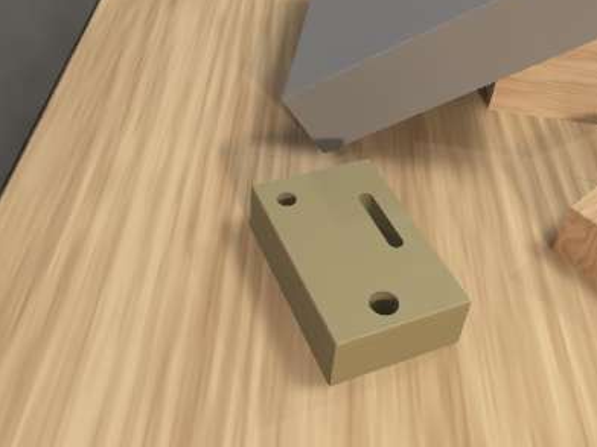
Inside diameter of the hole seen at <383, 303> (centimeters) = 1.2
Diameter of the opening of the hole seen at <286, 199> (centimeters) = 0.9
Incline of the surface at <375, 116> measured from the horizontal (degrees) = 90
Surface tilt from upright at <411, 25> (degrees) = 52
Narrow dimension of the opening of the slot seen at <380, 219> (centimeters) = 0.7
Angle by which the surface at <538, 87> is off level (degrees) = 90
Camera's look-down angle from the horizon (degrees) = 45
